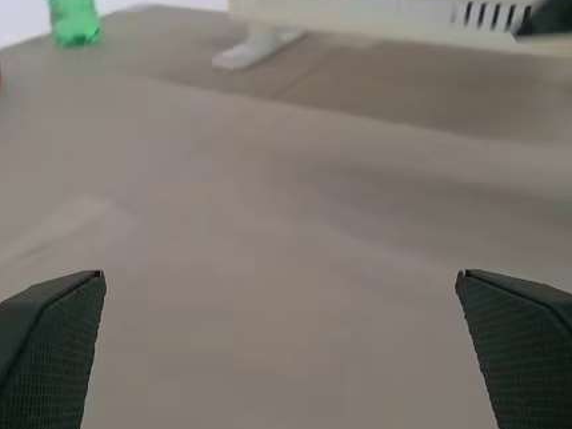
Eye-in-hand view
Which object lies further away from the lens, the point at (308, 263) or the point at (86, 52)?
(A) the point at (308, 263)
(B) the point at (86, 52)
B
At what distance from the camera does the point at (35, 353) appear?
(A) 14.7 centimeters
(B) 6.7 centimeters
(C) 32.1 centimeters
B
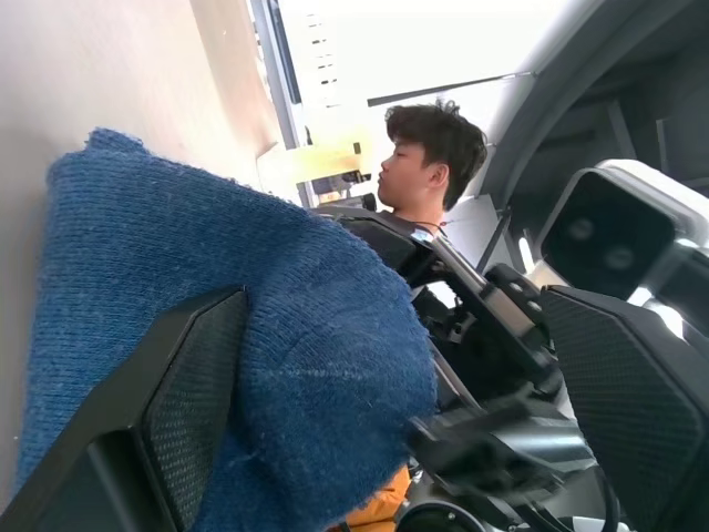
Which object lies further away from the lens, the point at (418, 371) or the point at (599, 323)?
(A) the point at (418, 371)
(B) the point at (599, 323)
A
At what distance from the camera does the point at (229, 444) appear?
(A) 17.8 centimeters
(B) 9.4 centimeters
B
